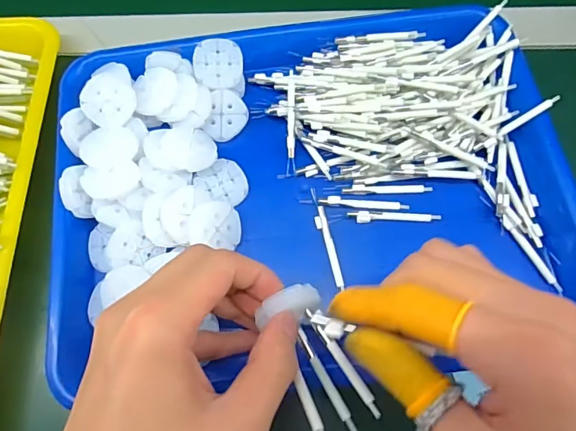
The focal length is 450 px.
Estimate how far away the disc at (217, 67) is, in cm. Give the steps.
Edge pixels: (217, 38), (217, 89)
Real size ~ 3.7 cm
Size in pixels = 89 - 38 = 51 px
Depth = focal length * real size / size in pixels = 450 * 3.7 / 51 = 32.6 cm
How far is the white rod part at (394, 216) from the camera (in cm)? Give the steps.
Edge pixels: (348, 216), (440, 216)
Real size ~ 6.1 cm
Size in pixels = 440 - 348 = 92 px
Depth = focal length * real size / size in pixels = 450 * 6.1 / 92 = 29.8 cm
